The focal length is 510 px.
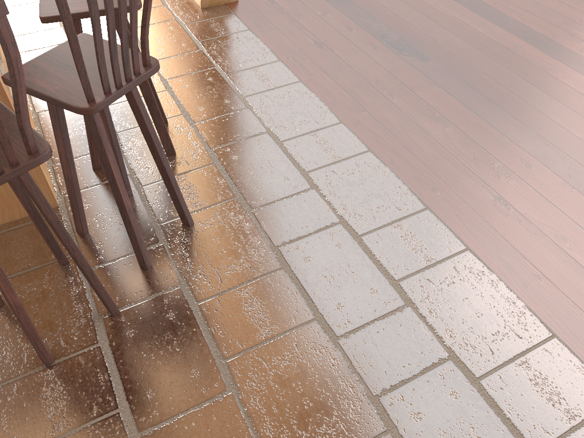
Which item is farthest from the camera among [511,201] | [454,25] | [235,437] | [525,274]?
[454,25]

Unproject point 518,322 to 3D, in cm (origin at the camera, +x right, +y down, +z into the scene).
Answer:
(94, 43, 210)

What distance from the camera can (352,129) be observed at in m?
2.99

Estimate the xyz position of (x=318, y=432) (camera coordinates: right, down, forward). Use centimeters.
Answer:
(9, 75, 178)

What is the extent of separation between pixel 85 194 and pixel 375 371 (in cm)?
169

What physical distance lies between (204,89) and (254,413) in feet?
7.11

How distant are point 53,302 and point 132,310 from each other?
34cm

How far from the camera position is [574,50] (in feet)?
12.0

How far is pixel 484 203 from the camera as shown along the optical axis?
8.45ft

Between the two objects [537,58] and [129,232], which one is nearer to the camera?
[129,232]

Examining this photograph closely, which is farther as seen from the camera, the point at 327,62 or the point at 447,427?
the point at 327,62

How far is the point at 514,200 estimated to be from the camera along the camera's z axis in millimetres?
2591

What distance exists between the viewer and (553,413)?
183 centimetres

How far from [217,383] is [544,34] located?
11.6 feet

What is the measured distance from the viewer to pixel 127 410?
183cm

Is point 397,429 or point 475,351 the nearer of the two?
point 397,429

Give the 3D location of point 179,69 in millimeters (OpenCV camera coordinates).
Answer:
(-764, -1016, 3447)

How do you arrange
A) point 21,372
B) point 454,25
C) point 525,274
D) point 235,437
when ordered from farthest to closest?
1. point 454,25
2. point 525,274
3. point 21,372
4. point 235,437

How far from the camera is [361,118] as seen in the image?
3070mm

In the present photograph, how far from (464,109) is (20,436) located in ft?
9.31

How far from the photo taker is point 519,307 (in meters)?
2.15

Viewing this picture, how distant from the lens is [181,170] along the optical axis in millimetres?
2736

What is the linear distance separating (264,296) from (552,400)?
117 cm
